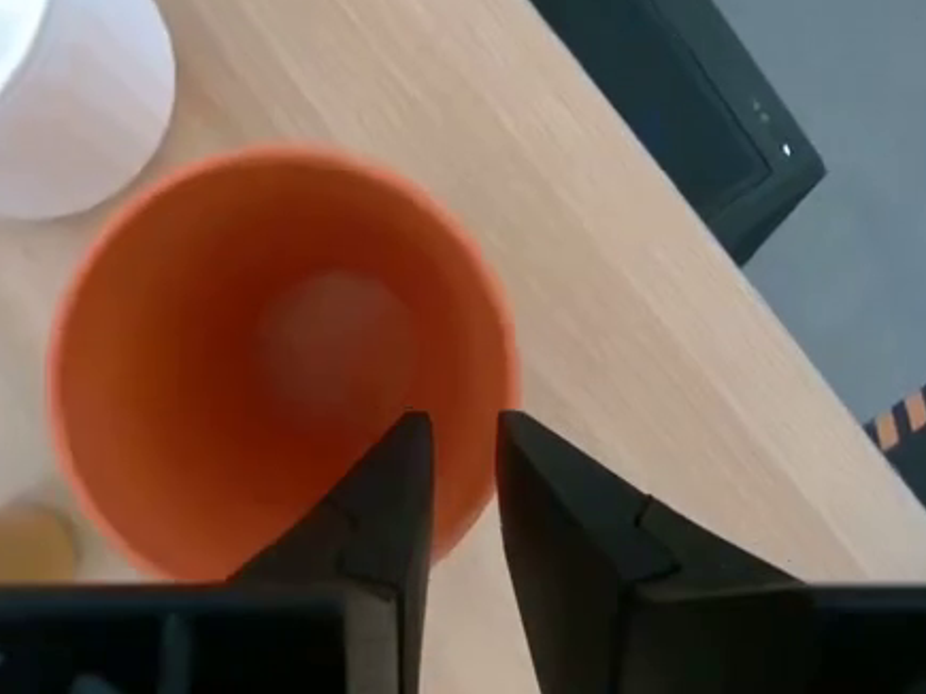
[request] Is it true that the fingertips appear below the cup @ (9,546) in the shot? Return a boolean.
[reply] false
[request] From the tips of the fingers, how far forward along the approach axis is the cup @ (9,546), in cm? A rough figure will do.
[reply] 16
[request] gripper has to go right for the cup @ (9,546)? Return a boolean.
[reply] false
